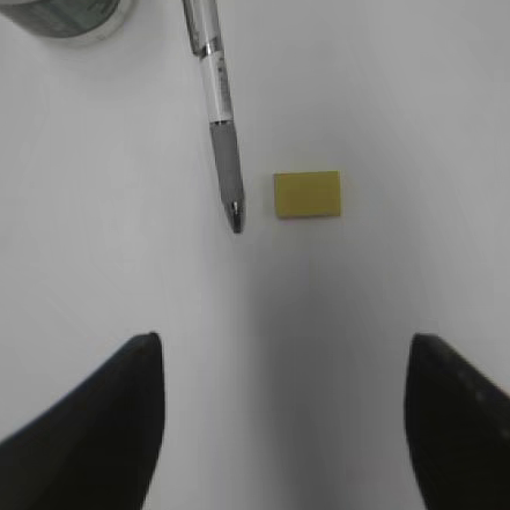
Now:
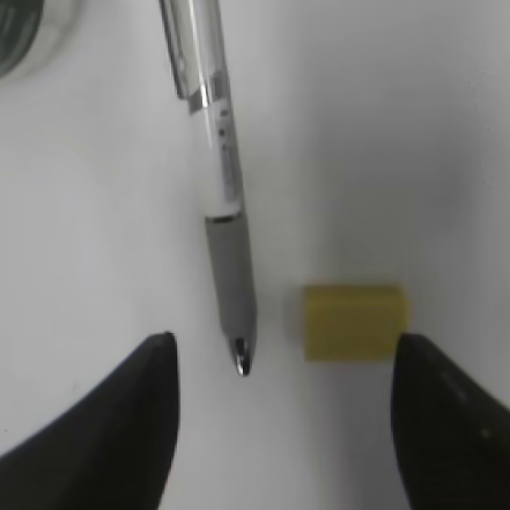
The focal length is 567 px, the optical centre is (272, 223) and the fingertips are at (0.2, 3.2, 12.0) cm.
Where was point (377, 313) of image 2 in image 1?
[324, 183]
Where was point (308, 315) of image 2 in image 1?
[279, 189]
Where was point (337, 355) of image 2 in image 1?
[300, 212]
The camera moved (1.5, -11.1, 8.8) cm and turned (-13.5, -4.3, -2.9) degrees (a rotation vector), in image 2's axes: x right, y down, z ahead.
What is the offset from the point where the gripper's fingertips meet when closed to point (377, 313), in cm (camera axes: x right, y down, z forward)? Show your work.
Same point in image 1: (324, 183)
Lens distortion: small
Without the rotation = (324, 183) rotated by (13.5, 4.3, 2.9) degrees = (376, 47)
Shift in y = 47 - 313 = -266 px
Pixels from centre = 47 - 223 = -176 px
Depth = (focal length * move down - pixels from centre * move ahead) / shift = (567 * (-11.1) - (-176) * 8.8) / (-266) = (-6293.7 - (-1548.8)) / (-266) = -4744.9 / (-266) = 17.8 cm
Right of the camera = (x - centre x) * depth / focal length = (377 - 272) * 17.8 / 567 = 3.3 cm
Down from the camera = (y - centre y) * depth / focal length = (313 - 223) * 17.8 / 567 = 2.8 cm
Offset = (right, down, depth) - fingertips = (3.3, 2.8, 17.8) - (0.2, 3.2, 12.0) = (3.1, -0.4, 5.8) cm
Is that point where the fingertips would close? no
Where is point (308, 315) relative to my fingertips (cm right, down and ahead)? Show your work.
Same point in image 1: (279, 189)
Lens distortion: small
Without the rotation = (279, 189) rotated by (13.5, 4.3, 2.9) degrees = (328, 52)
Shift in y = 52 - 315 = -263 px
Pixels from centre = 52 - 223 = -171 px
Depth = (focal length * move down - pixels from centre * move ahead) / shift = (567 * (-11.1) - (-171) * 8.8) / (-263) = (-6293.7 - (-1504.8)) / (-263) = -4788.9 / (-263) = 18.2 cm
Right of the camera = (x - centre x) * depth / focal length = (308 - 272) * 18.2 / 567 = 1.2 cm
Down from the camera = (y - centre y) * depth / focal length = (315 - 223) * 18.2 / 567 = 3.0 cm
Offset = (right, down, depth) - fingertips = (1.2, 3.0, 18.2) - (0.2, 3.2, 12.0) = (1.0, -0.2, 6.2) cm
Is that point where the fingertips would close? no
